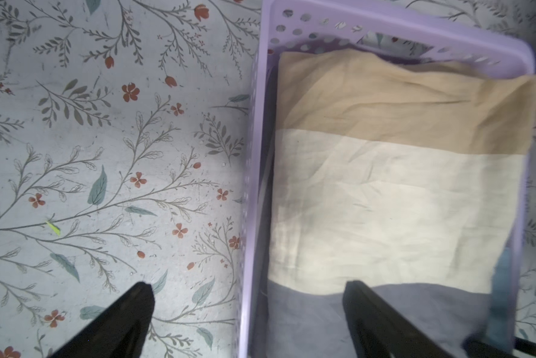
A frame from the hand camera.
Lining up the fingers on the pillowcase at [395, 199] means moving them 10.6 cm right and 1.0 cm up.
